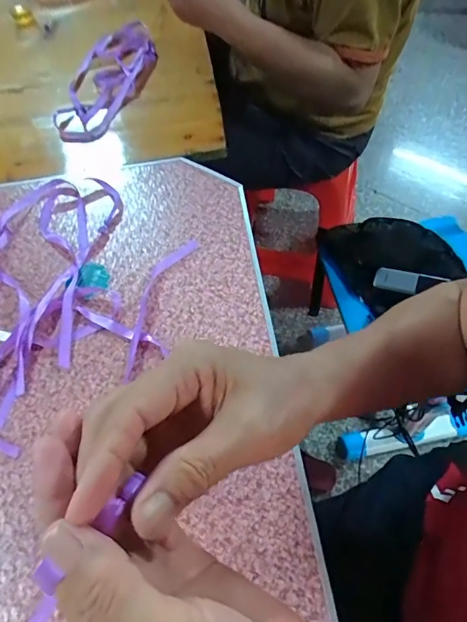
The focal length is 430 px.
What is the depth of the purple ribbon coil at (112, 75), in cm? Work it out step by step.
Edge pixels: (143, 24), (64, 142)
True span ≈ 21.9 cm
Span in pixels = √((143 - 64)² + (142 - 24)²) = 142 px
Depth = focal length · true span / span in pixels = 430 · 21.9 / 142 = 66.3 cm
